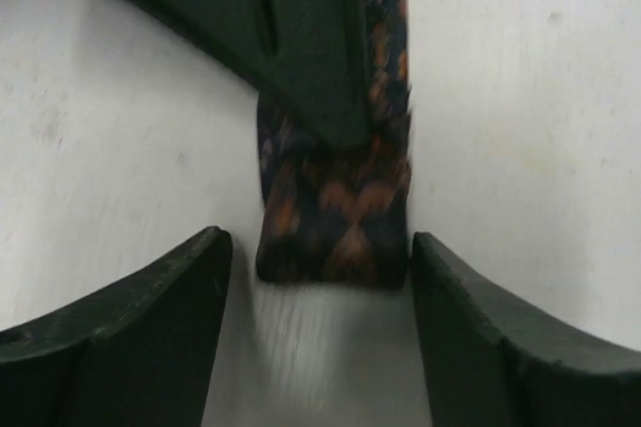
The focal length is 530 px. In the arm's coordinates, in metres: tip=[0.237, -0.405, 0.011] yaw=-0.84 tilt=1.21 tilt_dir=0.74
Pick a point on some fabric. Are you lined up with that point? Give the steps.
Fabric: pixel (333, 237)
Spot straight below the gripper: (317, 242)
Offset right in the picture ≈ 0.004 m
Offset up in the picture ≈ -0.001 m
Picture right, in the arm's axes = (cos(yaw), sin(yaw)) = (cos(-0.84), sin(-0.84)) = (0.667, -0.745)
Picture up, in the arm's axes = (-sin(yaw), cos(yaw)) = (0.745, 0.667)
Move = offset right · picture right + offset up · picture up = 0.004 · (0.667, -0.745) + (-0.001) · (0.745, 0.667) = (0.002, -0.004) m
Target = tip + move = (0.237, -0.405) + (0.002, -0.004) = (0.239, -0.409) m
Length of the move = √(0.002² + (-0.004)²) = 0.004 m
Lined up (within 0.02 m)? 0.004 < 0.02, so yes
